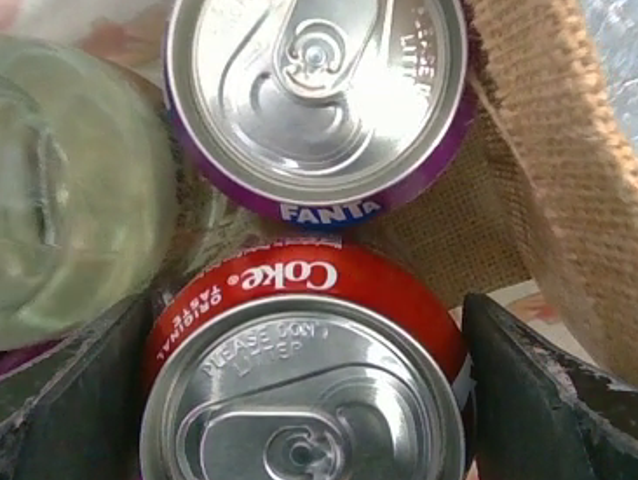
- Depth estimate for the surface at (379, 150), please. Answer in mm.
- 124 millimeters
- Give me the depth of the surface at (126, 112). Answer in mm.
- 128 millimeters
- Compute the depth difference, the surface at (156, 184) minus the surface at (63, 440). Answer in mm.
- 41 millimeters
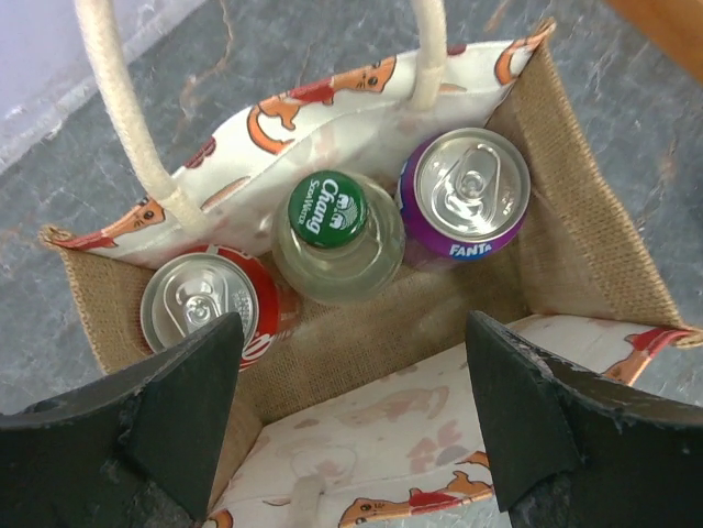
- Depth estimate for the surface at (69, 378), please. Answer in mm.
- 302 millimeters
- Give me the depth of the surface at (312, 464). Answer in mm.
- 203 millimeters
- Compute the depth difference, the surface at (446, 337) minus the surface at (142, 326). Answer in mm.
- 114 millimeters
